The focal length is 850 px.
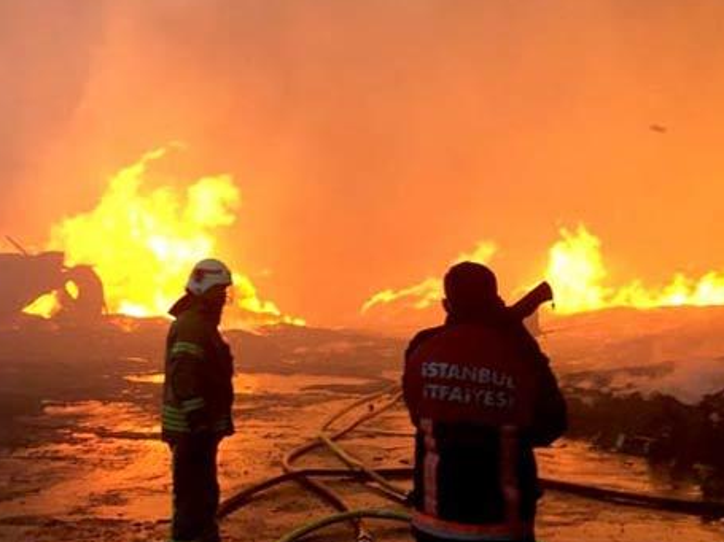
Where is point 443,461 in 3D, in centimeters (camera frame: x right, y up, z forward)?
(32, -75, 337)

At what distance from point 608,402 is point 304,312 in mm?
49610

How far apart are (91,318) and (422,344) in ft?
142

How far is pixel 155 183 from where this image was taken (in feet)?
196

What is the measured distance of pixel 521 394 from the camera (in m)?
3.31

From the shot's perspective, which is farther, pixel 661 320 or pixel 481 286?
pixel 661 320

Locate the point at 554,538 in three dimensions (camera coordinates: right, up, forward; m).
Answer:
(1.75, -2.43, 7.77)

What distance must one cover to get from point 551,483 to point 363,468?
220 cm

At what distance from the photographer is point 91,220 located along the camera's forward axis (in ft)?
205

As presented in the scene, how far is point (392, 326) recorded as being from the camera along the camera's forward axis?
2430 inches

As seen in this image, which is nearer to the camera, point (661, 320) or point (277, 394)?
point (277, 394)

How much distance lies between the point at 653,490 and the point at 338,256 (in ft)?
171

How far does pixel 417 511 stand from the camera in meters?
3.54

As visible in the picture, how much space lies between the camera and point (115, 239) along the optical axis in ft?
189

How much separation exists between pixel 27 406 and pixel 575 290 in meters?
41.2

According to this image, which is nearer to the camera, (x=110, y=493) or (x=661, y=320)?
(x=110, y=493)

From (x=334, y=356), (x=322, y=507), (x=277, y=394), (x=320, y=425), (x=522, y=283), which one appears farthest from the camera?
(x=522, y=283)

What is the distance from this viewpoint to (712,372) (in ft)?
50.0

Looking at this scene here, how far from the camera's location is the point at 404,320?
62623mm

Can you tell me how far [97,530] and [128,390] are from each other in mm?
15182

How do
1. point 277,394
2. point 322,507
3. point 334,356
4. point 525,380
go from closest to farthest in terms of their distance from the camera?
point 525,380 < point 322,507 < point 277,394 < point 334,356

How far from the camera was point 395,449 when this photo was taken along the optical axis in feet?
43.3

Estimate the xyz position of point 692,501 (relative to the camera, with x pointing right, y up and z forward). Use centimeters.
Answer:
(343, -239, 885)
